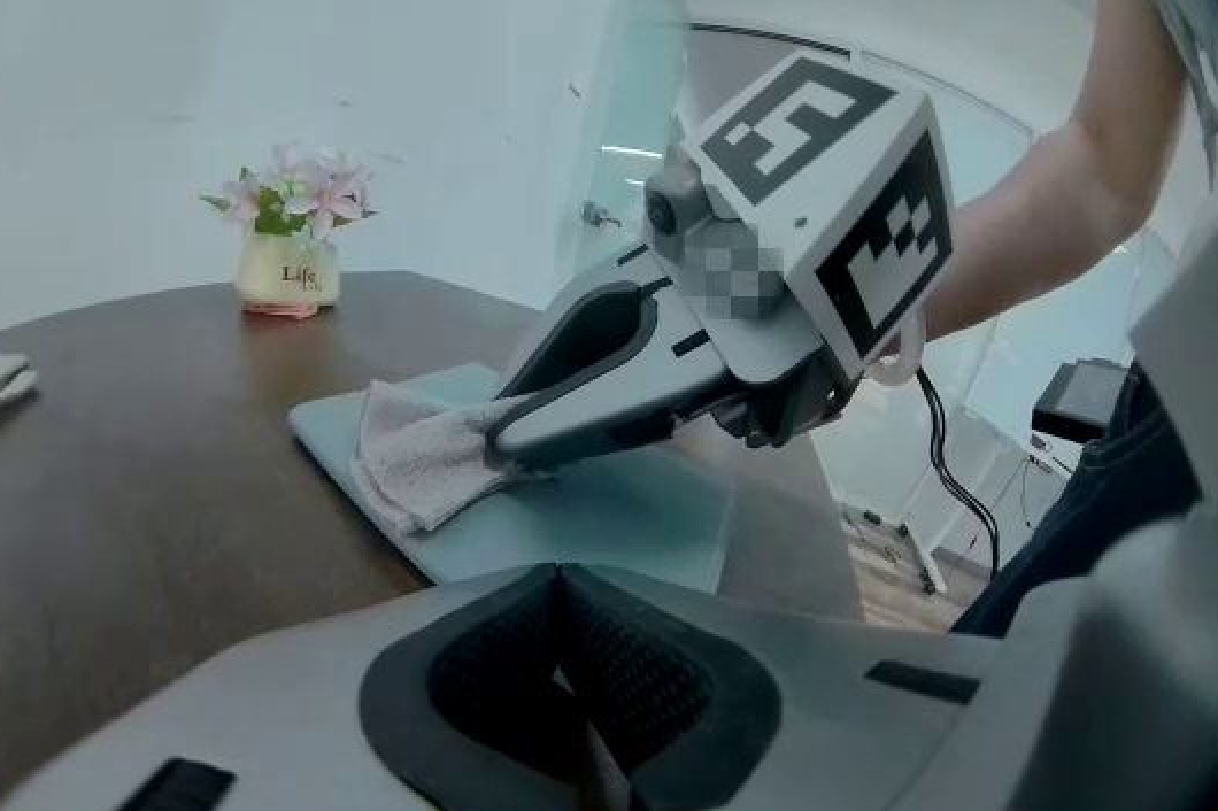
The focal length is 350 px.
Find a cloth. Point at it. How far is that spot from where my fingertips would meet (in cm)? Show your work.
Where the fingertips would meet: at (584, 559), depth: about 11.0 cm
Cloth: at (424, 460), depth: about 14.0 cm
Ahead = object depth - fingertip depth = 14.0 - 11.0 = 3.0 cm
Right of the fingertips: about -6.6 cm
Down from the fingertips: about -2.8 cm
Straight-line distance = sqrt(ahead^2 + right^2 + down^2) = sqrt(3.0^2 + (-6.6)^2 + (-2.8)^2) = 7.8 cm
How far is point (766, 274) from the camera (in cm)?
9.3
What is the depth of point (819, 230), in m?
0.063
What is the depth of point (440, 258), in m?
0.799
